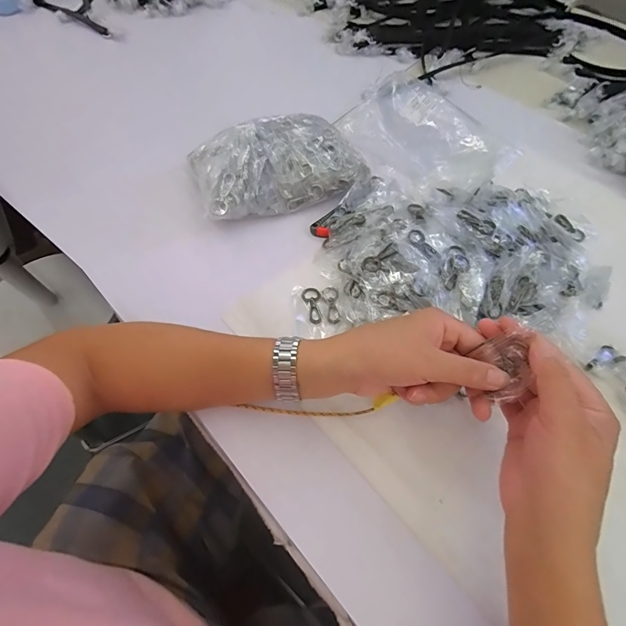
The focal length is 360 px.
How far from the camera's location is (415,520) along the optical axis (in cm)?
33.6

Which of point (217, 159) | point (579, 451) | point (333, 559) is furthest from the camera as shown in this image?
point (217, 159)

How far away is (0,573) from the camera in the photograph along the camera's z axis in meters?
0.200

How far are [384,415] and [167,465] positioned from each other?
0.292m

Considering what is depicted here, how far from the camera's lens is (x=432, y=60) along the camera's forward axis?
2.436ft

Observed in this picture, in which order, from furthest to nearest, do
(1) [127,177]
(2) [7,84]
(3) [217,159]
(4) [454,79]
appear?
1. (1) [127,177]
2. (2) [7,84]
3. (4) [454,79]
4. (3) [217,159]

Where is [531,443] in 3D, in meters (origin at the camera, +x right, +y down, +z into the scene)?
(0.159, 0.094, 0.258)

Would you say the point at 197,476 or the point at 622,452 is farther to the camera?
the point at 197,476

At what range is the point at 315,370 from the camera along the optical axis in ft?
1.001

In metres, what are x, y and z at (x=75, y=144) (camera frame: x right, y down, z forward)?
(-0.729, -0.517, 1.095)

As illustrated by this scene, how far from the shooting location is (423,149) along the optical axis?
0.555m

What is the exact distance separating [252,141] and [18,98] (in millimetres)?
929

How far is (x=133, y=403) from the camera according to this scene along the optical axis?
1.074 feet

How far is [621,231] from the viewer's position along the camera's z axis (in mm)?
519

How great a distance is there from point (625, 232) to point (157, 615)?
0.712 m

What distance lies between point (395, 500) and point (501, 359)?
173 mm

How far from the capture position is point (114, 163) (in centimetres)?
116.9

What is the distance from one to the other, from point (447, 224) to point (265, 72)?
32.41 inches

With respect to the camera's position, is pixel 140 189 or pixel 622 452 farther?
pixel 140 189

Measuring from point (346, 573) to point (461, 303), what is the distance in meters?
0.303

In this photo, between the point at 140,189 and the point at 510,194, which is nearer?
the point at 510,194

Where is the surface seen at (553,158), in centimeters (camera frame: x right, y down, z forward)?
(39.7, -25.5, 58.8)

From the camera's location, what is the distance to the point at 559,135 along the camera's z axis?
2.070 ft
